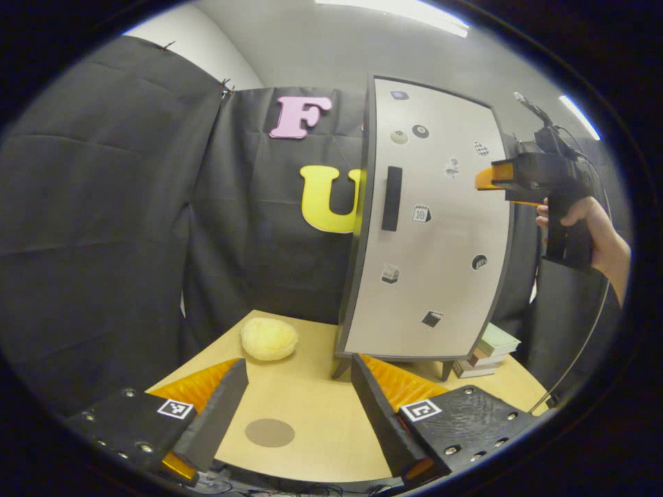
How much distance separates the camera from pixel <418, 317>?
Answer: Approximately 19.3 inches
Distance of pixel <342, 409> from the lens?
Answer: Approximately 16.4 inches
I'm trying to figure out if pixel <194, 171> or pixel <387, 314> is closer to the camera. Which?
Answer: Pixel <387, 314>
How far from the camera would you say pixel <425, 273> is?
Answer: Approximately 18.7 inches
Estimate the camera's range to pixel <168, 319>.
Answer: Approximately 29.7 inches
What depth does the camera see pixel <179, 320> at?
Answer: Approximately 32.7 inches
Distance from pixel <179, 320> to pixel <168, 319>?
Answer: Approximately 3.2 inches
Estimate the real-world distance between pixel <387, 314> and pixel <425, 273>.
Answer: Approximately 5.5 inches
